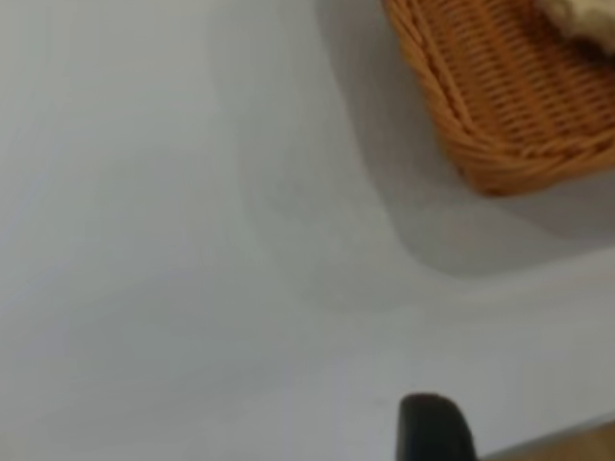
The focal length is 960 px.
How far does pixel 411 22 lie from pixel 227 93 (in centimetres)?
12.5

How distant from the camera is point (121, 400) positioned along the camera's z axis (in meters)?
0.429

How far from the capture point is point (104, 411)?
427 millimetres

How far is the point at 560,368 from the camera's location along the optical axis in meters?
0.444

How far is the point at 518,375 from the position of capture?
1.447 feet

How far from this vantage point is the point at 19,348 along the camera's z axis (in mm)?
439

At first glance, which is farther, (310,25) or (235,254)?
(310,25)

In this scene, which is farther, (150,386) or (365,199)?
(365,199)

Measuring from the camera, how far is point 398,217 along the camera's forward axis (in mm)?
476

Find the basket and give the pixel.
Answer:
(461, 92)

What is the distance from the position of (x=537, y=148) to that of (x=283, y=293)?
0.450ft

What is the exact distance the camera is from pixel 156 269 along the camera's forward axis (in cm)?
45.9

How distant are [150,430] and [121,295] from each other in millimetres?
67

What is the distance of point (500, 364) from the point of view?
1.454ft

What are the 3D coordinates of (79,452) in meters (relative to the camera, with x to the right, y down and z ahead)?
(-0.100, 0.097, 0.419)

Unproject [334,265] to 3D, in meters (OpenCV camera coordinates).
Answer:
(0.013, 0.017, 0.463)

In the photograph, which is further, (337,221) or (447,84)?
(337,221)

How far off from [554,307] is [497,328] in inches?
1.17
